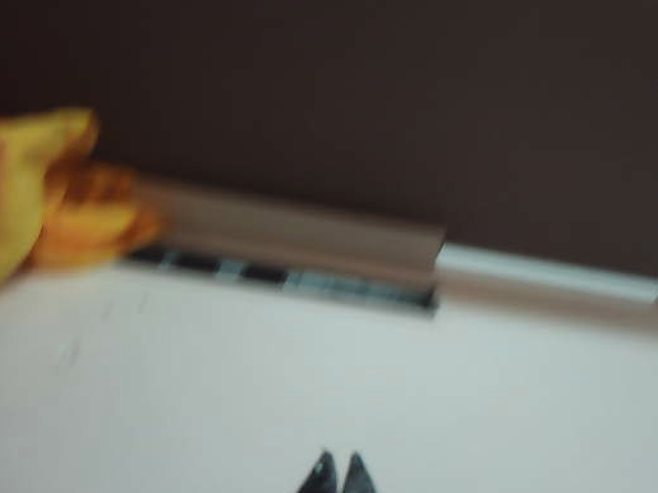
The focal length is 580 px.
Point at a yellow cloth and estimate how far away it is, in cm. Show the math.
Position in the image: (58, 210)
Edges: (56, 110), (70, 266)
Apparent span = √((70 − 56)² + (266 − 110)²) = 157 px
True span ≈ 16.9 cm
Depth = focal length × true span / apparent span = 580 × 16.9 / 157 = 62.4 cm
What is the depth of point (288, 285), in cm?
63.1
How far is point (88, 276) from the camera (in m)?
0.58
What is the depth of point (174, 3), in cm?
61.0
